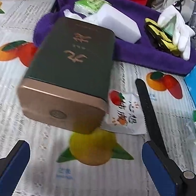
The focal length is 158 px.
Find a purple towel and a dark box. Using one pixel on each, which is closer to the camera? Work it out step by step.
Purple towel: at (140, 52), depth ≈ 23.3 cm
Dark box: at (68, 73), depth ≈ 13.6 cm
Depths: 13.6 < 23.3
Closer: dark box
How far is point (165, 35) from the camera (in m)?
0.323
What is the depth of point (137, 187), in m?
0.155
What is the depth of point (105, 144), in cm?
17.6
